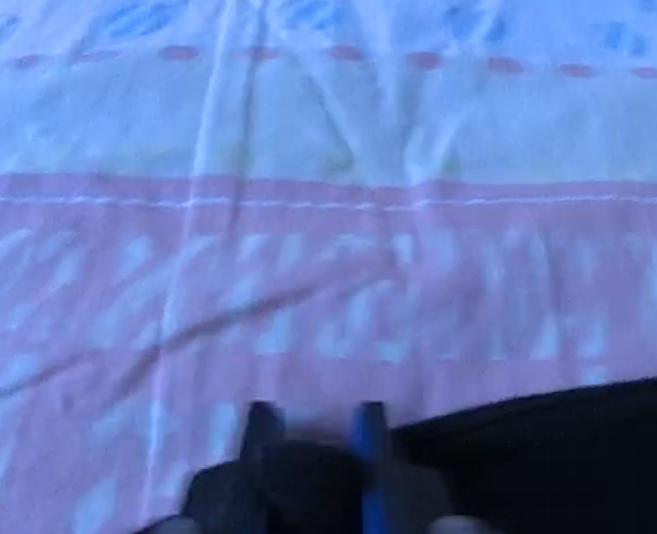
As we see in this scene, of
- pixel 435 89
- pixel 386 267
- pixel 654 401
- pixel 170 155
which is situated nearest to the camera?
pixel 654 401

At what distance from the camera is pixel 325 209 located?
0.166 m

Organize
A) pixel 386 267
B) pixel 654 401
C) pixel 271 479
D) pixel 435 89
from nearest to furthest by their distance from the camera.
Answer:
pixel 271 479
pixel 654 401
pixel 386 267
pixel 435 89

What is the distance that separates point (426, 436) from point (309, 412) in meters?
0.027

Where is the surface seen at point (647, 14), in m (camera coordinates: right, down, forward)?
(0.173, -0.136, 0.262)

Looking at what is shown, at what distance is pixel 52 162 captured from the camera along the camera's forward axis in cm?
17.3

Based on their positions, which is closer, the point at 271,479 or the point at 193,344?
the point at 271,479

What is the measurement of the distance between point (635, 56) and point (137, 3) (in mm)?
229

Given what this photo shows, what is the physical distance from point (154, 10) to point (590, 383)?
0.224m

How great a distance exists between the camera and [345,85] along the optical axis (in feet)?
0.662

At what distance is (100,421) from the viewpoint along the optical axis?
12.4cm

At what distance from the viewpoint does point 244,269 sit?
0.498 ft

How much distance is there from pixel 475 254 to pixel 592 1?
198mm

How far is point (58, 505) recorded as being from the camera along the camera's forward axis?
11.1 cm

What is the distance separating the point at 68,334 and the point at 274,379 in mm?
53

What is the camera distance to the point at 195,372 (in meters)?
0.133

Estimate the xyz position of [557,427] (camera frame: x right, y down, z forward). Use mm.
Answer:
(52, 36, 123)

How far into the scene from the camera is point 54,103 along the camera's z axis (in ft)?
0.628

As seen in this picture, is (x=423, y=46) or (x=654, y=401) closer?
(x=654, y=401)

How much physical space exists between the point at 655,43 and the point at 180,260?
247 mm

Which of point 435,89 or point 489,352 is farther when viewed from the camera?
point 435,89

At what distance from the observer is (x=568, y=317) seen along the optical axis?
0.485 ft

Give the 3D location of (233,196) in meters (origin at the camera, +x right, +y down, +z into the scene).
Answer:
(-0.027, -0.020, 0.167)
